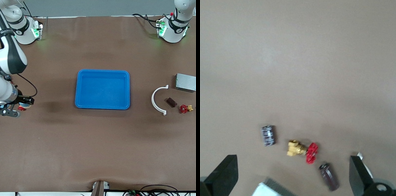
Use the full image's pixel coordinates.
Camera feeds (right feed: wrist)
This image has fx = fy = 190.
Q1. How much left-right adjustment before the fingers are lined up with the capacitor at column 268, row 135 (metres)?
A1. Left: 0.083 m

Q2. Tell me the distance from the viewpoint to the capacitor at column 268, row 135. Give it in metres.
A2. 0.475 m

